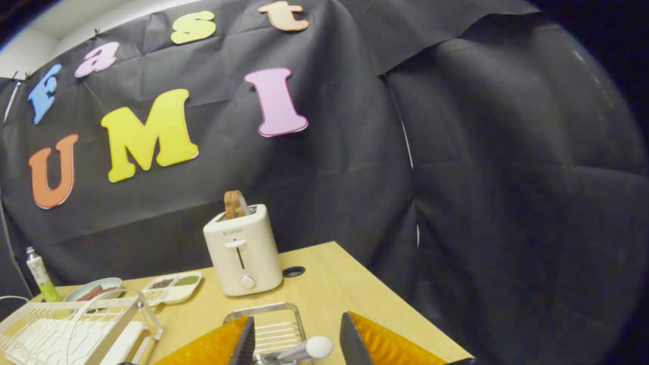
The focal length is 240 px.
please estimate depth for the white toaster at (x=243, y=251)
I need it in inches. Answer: Around 14.6 inches.
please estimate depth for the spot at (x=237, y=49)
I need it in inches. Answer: Around 27.6 inches.
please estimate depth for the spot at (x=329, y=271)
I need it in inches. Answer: Around 17.2 inches.
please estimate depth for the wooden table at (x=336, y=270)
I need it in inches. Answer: Around 17.2 inches.
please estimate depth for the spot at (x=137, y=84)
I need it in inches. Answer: Around 23.3 inches.
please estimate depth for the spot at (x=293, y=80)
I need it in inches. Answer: Around 29.4 inches.
